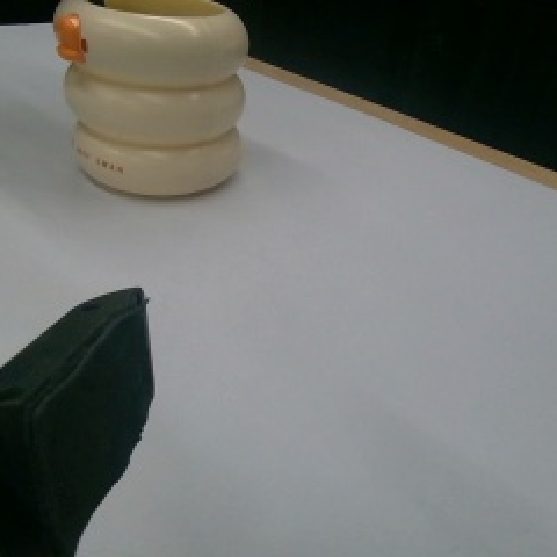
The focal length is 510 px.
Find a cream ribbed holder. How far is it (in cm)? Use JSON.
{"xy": [154, 52], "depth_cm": 25.0}
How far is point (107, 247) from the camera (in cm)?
25.8
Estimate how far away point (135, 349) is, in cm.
8.5
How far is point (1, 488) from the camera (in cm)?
6.1
